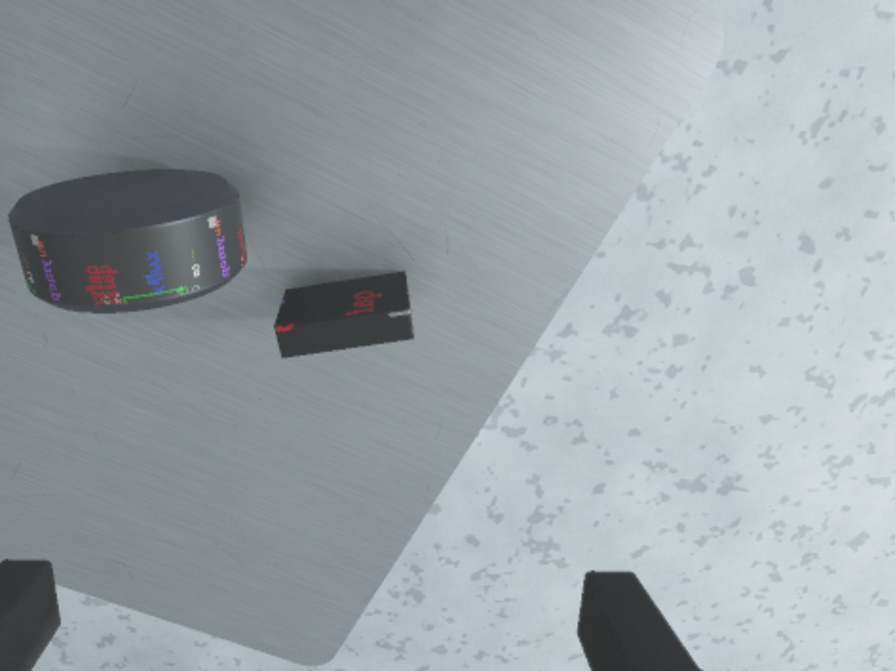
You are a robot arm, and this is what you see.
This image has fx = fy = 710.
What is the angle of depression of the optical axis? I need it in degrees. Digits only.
65
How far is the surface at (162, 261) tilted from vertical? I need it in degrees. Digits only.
61
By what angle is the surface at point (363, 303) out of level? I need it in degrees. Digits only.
89
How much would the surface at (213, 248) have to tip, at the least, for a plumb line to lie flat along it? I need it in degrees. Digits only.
31
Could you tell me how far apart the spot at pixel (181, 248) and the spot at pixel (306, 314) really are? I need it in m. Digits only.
0.069
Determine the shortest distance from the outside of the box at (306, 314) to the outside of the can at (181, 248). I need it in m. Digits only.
0.026
